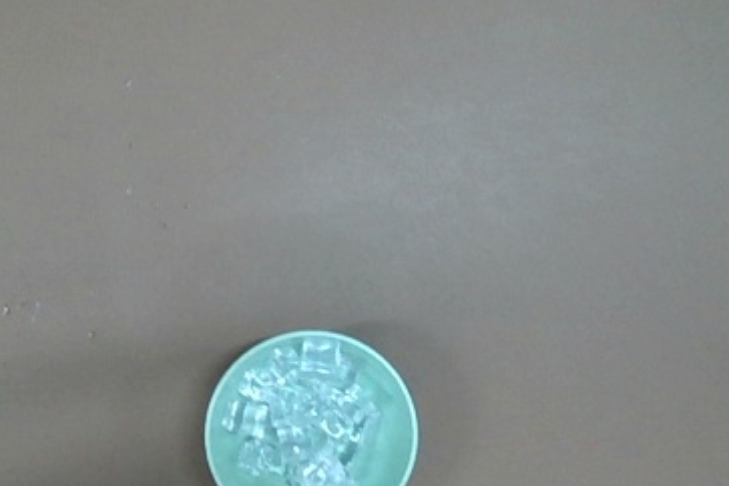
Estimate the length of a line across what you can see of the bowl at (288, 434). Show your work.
True size ≈ 13.6 cm
Opposite edges: (205, 434), (418, 434)
Size in the image = 418 - 205 = 213 px
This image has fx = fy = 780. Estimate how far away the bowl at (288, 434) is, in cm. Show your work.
Depth = focal length · true size / size in the image = 780 · 13.6 / 213 = 49.8 cm
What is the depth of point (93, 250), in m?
0.53
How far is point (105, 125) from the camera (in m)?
0.53
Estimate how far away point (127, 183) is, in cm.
53.1
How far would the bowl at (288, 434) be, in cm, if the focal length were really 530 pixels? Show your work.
Depth = focal length · true size / size in the image = 530 · 13.6 / 213 = 33.8 cm
